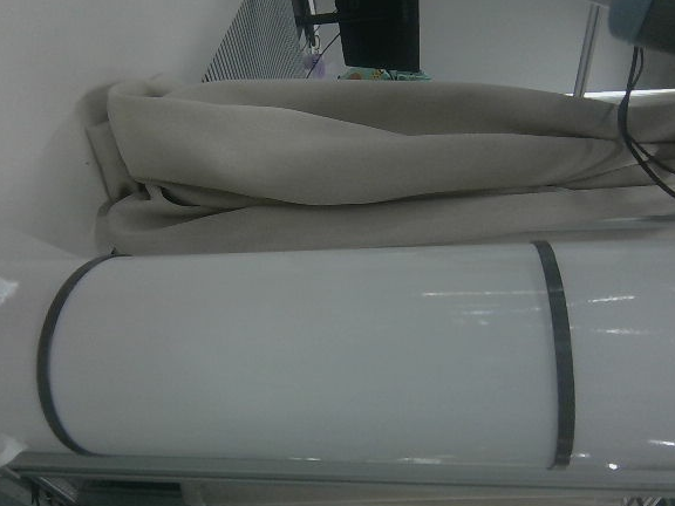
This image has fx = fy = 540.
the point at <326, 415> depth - 267 mm
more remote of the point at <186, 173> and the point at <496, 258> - the point at <186, 173>
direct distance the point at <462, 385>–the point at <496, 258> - 71 mm
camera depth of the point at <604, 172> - 658 mm
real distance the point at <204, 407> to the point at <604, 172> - 578 mm
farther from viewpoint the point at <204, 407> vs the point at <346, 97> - the point at <346, 97>
